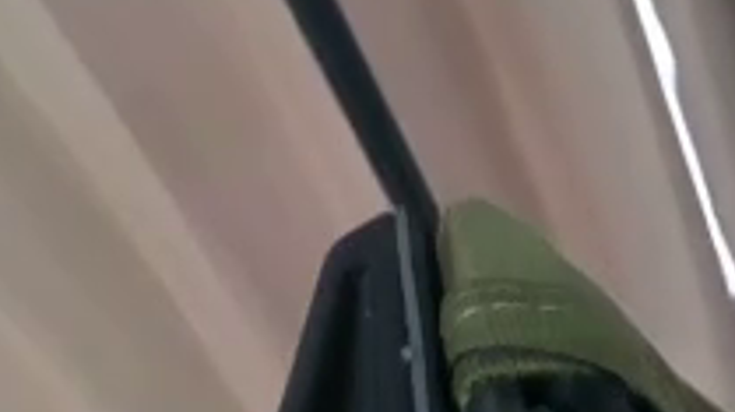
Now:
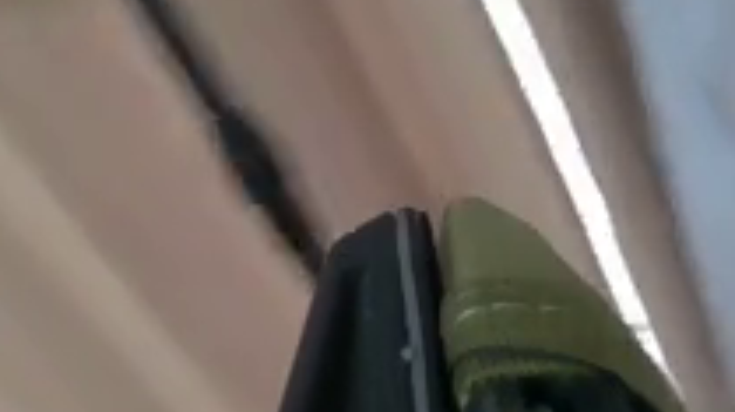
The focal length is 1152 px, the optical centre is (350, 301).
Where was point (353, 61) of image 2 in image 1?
out of view
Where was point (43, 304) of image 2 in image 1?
[28, 150]
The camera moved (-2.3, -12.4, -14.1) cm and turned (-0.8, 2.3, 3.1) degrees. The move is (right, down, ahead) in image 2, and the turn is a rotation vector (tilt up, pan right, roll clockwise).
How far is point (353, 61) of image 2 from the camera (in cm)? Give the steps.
Match in image 1: out of view, so can't triangulate
Depth by eye ≈ 85.5 cm
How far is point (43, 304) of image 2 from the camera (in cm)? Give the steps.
Match in image 1: (28, 150)
Lens distortion: small
With the camera's turn undone = (28, 150) rotated by (0.8, -2.3, -3.1) degrees = (-31, 151)
Parallax in y = 151 - 304 = -153 px
Pixels from centre = 151 - 301 = -150 px
Depth = (focal length * move down - pixels from centre * move ahead) / parallax = (1152 * (-12.4) - (-150) * (-14.1)) / (-153) = (-14284.8 - 2115) / (-153) = -16399.8 / (-153) = 107.2 cm
